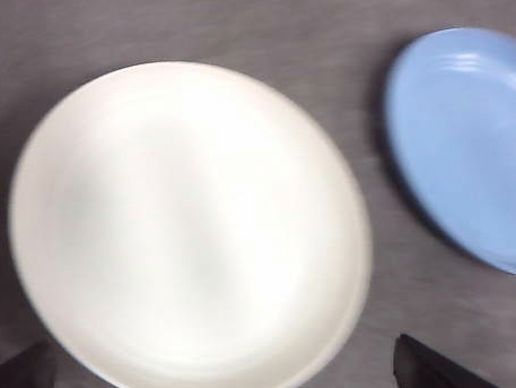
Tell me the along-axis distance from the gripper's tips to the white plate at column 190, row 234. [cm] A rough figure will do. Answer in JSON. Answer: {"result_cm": 18}
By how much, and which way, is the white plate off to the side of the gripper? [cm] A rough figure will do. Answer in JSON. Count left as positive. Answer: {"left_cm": 2}
